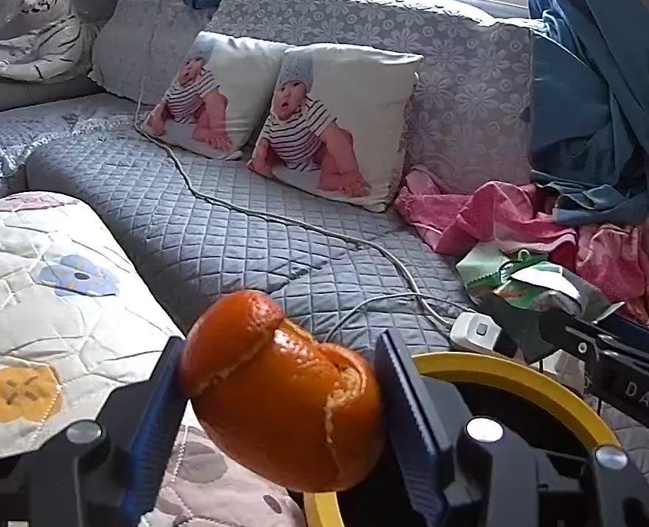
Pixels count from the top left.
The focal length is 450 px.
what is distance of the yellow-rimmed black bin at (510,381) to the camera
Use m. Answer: 0.387
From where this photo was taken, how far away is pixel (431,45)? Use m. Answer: 1.026
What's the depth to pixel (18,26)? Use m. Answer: 1.428
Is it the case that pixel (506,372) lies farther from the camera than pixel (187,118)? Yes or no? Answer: No
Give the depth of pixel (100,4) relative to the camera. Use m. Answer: 1.839
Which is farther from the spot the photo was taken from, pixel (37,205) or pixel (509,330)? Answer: pixel (37,205)
